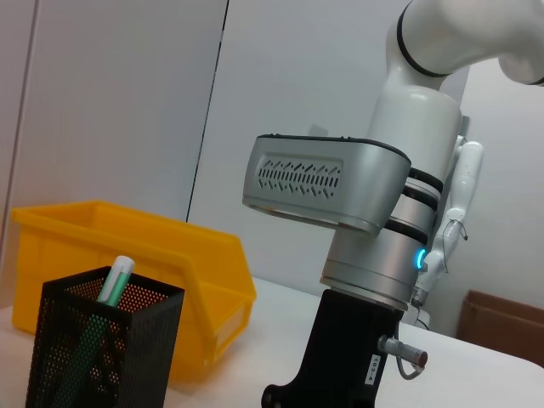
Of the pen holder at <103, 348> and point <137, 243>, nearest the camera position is the pen holder at <103, 348>.
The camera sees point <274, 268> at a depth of 34.9 in.
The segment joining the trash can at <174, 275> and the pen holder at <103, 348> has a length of 4.9 in.
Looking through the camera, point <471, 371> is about 25.8 in away.
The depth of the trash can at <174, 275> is 17.8 in.
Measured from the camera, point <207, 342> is 17.8 in away.
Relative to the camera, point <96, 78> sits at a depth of 24.5 in.
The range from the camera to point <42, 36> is 21.0 in.
